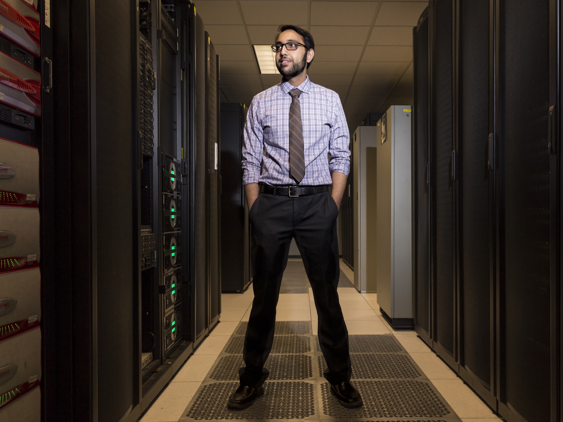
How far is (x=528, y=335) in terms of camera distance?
53.1 inches

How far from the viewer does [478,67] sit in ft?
5.76

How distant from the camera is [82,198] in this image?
1133mm

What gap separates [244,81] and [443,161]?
4409mm

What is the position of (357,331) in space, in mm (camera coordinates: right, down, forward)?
(559, 883, 2763)

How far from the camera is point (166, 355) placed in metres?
1.98

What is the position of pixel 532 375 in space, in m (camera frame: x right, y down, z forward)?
(0.88, 0.58, 1.31)

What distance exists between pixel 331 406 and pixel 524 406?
719 mm

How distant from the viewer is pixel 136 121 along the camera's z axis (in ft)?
4.98

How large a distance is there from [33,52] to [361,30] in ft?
12.8

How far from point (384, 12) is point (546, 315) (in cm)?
351

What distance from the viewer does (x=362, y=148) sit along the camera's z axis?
427 cm

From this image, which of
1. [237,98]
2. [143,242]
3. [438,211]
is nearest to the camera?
[143,242]

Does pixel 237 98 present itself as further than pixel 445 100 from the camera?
Yes

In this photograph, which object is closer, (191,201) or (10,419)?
(10,419)

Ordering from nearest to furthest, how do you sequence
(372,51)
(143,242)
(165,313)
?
(143,242) < (165,313) < (372,51)

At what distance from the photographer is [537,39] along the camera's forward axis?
49.7 inches

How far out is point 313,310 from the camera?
340cm

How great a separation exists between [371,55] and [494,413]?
14.4 ft

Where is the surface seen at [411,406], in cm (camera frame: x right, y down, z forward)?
(55, 82, 159)

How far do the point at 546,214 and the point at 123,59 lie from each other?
1.58 metres

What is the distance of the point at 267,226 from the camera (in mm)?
1596

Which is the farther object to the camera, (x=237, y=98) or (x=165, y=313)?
(x=237, y=98)
